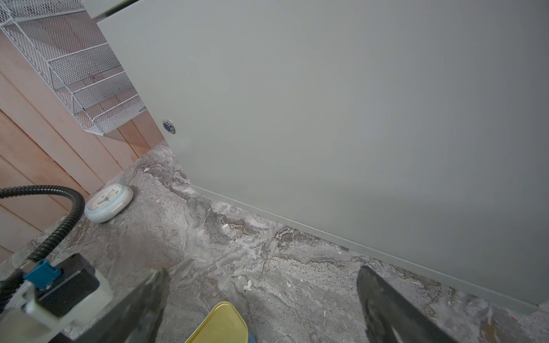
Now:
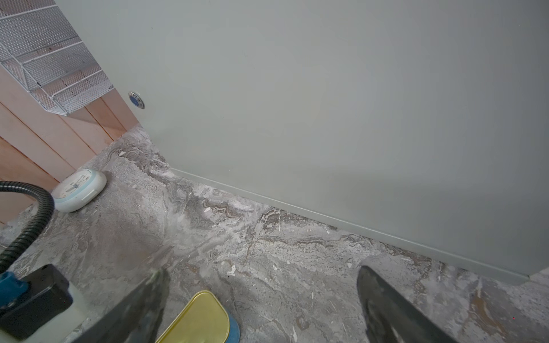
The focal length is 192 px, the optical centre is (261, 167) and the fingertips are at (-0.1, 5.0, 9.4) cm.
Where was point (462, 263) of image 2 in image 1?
[471, 289]
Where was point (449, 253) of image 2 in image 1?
[457, 278]
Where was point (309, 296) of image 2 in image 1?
[322, 314]
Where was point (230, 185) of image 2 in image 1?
[247, 203]
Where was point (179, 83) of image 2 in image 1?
[208, 115]
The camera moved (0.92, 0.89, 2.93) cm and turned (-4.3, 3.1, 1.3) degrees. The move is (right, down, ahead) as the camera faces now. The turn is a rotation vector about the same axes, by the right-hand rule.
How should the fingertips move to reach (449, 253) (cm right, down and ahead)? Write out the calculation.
In image 1: (457, 278)
Lens distortion: small, but non-square pixels can throw off triangulation
Estimated depth ≈ 20.9 cm
Right of the camera ≈ 20.6 cm
Down from the camera ≈ 8.8 cm
Offset = (right, down, depth) - fingertips = (20.6, 8.8, 20.9) - (-0.1, 5.0, 9.4) = (20.7, 3.8, 11.5) cm
Is that point where the fingertips would close? no
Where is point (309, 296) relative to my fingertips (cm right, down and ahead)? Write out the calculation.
In image 1: (322, 314)
Lens distortion: small
Corrected for the turn = (322, 314) rotated by (4.3, -3.1, -1.3) degrees = (311, 289)
Shift in y = 289 - 296 = -7 px, too small to triangulate
Estimated depth ≈ 22.8 cm
Right of the camera ≈ 5.8 cm
Down from the camera ≈ 14.4 cm
Offset = (right, down, depth) - fingertips = (5.8, 14.4, 22.8) - (-0.1, 5.0, 9.4) = (5.9, 9.4, 13.4) cm
Is that point where the fingertips would close? no
